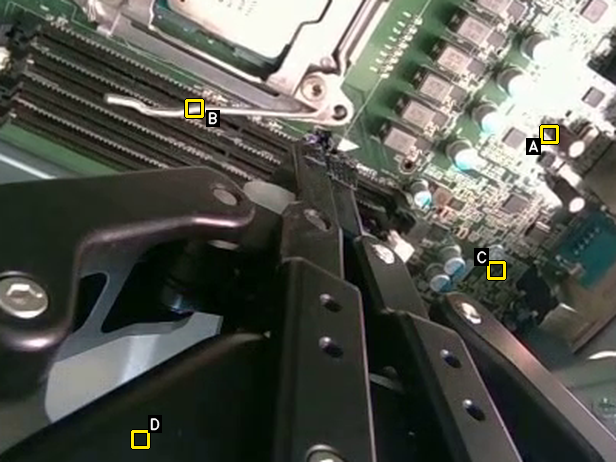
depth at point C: 24.4cm.
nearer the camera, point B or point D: Point D.
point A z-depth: 21.5cm.
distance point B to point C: 13.2cm.
